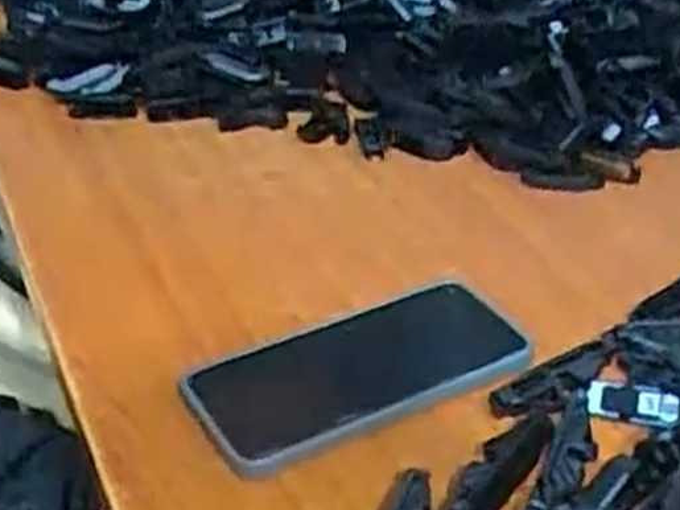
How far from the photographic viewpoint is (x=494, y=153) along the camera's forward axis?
729 mm

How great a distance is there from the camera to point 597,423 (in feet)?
1.598

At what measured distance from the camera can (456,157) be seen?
727mm

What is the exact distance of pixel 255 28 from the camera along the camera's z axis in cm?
83.0

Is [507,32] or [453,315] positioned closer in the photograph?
[453,315]

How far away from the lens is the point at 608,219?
664mm

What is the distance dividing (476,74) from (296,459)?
36.7cm

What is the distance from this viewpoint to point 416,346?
0.534 meters

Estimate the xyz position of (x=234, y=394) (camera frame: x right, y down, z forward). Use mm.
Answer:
(-51, 67, 512)

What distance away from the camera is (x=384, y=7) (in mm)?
808

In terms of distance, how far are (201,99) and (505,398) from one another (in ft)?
1.220

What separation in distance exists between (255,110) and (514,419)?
36.8 centimetres

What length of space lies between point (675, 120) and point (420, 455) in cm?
38.0

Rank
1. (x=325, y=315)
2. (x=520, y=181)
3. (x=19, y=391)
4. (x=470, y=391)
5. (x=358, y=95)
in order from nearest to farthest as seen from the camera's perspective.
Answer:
(x=470, y=391), (x=325, y=315), (x=520, y=181), (x=358, y=95), (x=19, y=391)

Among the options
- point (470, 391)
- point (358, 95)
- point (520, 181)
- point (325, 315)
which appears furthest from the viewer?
point (358, 95)

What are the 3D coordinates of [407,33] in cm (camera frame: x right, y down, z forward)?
(5.2, -16.9, 80.7)

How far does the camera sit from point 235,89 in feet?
2.523

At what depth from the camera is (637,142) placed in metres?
0.744

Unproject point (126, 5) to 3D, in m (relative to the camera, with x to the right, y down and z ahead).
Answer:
(-0.164, -0.192, 0.829)

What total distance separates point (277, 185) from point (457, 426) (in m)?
0.265

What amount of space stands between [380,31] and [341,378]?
0.384 meters

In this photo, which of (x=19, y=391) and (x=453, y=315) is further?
(x=19, y=391)

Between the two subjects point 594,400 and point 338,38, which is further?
point 338,38
